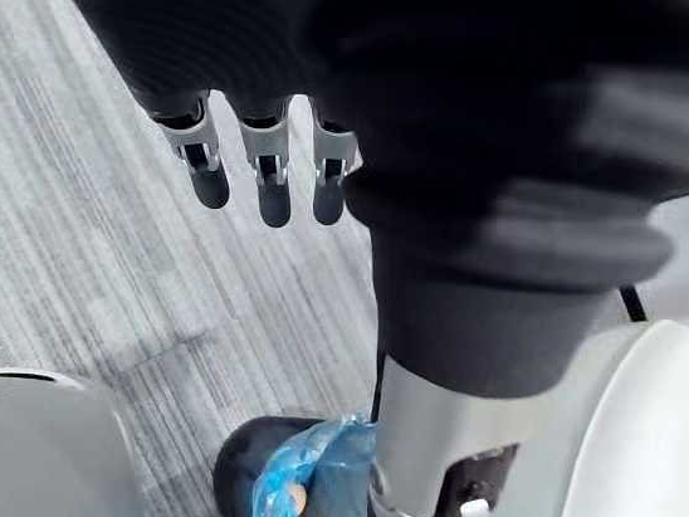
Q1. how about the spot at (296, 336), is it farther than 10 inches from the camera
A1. yes

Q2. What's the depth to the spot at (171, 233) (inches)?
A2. 22.6 inches

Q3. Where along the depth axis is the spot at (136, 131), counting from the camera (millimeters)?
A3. 578 millimeters

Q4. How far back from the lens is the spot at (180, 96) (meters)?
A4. 0.095 meters

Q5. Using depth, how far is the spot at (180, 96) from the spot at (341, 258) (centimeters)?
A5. 59.6 centimeters

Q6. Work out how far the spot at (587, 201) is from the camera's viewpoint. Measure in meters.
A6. 0.054 meters

